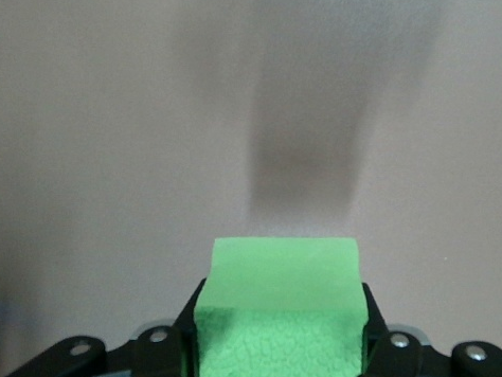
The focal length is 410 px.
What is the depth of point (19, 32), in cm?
23.7
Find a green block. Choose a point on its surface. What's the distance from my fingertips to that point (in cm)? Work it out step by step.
Where the fingertips would meet: pixel (285, 315), depth ≈ 16.4 cm
Green block: pixel (281, 309), depth ≈ 12.4 cm
Forward = object depth − fingertip depth = 12.4 − 16.4 = -4.0 cm
Right of the fingertips ≈ 0.1 cm
Down from the fingertips ≈ -1.7 cm
Total distance = √(forward² + right² + down²) = √((-4.0)² + 0.1² + (-1.7)²) = 4.3 cm
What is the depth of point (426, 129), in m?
0.250
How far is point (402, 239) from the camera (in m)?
0.265
